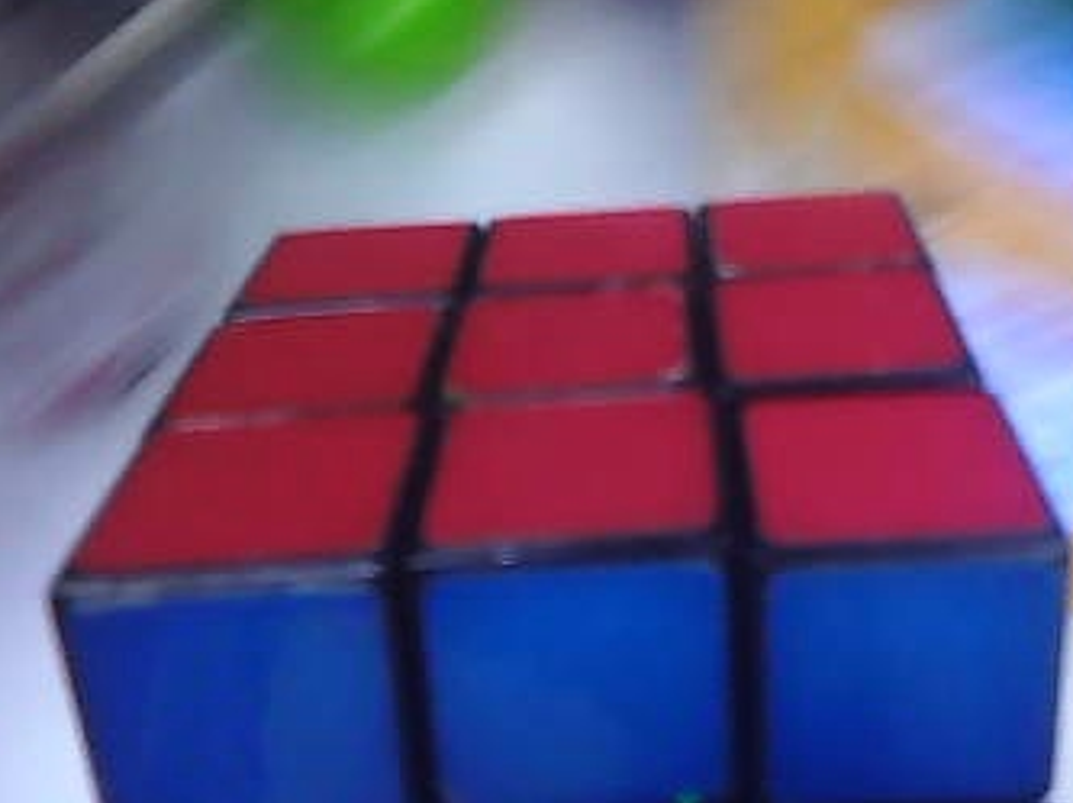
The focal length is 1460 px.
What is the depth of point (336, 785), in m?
0.086
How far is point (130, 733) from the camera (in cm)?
8.4
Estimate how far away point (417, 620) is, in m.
0.083
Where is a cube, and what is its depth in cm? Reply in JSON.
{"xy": [913, 553], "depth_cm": 8.4}
